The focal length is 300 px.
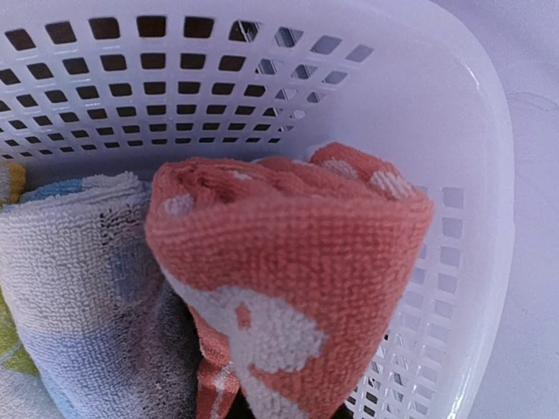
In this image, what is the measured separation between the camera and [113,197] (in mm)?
77

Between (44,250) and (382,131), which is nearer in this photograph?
(44,250)

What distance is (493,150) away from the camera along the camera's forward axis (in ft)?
0.251

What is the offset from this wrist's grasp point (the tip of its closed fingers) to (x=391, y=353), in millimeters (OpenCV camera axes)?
(47, 12, 25)

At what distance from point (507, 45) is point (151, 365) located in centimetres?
19.3

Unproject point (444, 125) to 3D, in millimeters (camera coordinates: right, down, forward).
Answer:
(53, -27, 85)

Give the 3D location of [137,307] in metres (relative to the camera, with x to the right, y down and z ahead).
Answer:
(-0.047, 0.032, 0.084)

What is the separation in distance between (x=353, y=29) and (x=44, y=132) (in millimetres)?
107

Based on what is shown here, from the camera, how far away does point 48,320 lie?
0.203 ft

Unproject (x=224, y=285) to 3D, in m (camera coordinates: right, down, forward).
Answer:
(-0.013, 0.017, 0.061)

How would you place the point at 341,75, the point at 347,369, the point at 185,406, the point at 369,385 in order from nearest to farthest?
the point at 347,369 < the point at 341,75 < the point at 185,406 < the point at 369,385

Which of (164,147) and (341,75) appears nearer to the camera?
(341,75)

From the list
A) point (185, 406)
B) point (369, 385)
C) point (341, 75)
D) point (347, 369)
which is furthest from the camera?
point (369, 385)

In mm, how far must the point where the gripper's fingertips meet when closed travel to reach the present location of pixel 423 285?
58

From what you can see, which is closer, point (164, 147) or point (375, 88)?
point (375, 88)

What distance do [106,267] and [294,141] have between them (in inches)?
3.77

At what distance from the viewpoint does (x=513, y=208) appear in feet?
0.263

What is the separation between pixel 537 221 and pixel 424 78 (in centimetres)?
10.0

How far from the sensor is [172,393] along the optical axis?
0.101 m

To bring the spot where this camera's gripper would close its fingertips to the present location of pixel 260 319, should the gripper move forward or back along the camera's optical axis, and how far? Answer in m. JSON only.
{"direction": "back", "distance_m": 0.034}

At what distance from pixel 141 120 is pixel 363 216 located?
0.084m

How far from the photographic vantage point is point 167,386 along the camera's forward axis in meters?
0.099

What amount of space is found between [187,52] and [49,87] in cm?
4.2

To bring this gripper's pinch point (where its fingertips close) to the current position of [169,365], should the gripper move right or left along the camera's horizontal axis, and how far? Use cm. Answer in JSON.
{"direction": "left", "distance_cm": 4.8}

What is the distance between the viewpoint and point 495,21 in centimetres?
8.6

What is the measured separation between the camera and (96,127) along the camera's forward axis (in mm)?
91

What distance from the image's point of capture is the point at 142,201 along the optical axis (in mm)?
83
